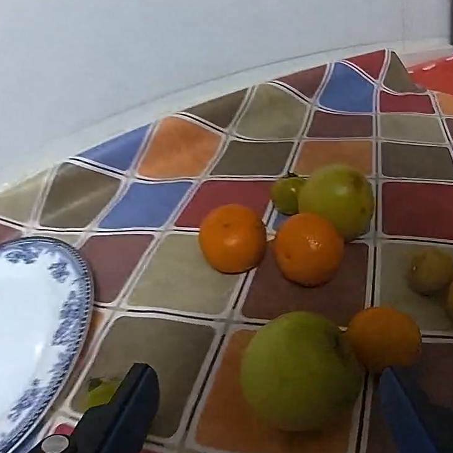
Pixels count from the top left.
The green apple at x=302, y=373 is approximately 4.5 centimetres in width.
A grasp on the small orange at x=309, y=247 requires a jaw opening of about 3.8 centimetres.
Straight-line distance, the green apple at x=302, y=373 to the small orange at x=309, y=247: 8.3 centimetres.
